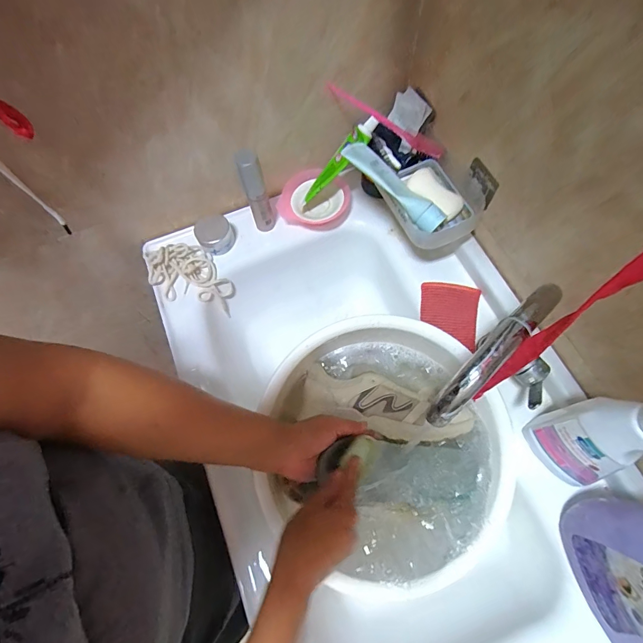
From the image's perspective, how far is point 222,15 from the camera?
43.0 centimetres

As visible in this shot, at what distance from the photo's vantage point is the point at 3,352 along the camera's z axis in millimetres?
276

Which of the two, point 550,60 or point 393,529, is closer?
point 550,60

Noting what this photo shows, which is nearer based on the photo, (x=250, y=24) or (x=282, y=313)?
(x=250, y=24)

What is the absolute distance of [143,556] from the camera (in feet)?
1.066

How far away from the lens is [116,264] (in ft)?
2.248

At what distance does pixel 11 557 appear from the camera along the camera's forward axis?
223mm

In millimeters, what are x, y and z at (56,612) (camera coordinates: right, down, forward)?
(-153, 168, 222)

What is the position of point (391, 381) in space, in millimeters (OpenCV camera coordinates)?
(103, 88, 565)

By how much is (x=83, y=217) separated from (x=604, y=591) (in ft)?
2.636

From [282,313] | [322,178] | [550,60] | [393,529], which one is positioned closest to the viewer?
[550,60]

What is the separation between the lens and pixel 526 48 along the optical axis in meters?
0.389

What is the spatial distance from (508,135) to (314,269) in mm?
365

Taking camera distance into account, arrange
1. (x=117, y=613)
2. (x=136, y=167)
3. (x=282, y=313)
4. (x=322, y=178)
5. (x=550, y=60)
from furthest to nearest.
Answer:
(x=282, y=313) > (x=322, y=178) > (x=136, y=167) > (x=550, y=60) > (x=117, y=613)

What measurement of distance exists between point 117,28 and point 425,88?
41.0 cm

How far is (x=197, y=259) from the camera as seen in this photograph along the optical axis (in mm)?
640

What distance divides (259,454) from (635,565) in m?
0.371

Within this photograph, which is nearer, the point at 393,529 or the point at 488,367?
the point at 488,367

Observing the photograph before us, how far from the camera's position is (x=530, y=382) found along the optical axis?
0.485 meters

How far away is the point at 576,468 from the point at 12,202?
0.780m

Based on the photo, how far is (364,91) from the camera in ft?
1.937

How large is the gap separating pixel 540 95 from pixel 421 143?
21.7 cm

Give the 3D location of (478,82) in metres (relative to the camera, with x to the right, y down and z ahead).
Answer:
(0.193, -0.295, 0.476)
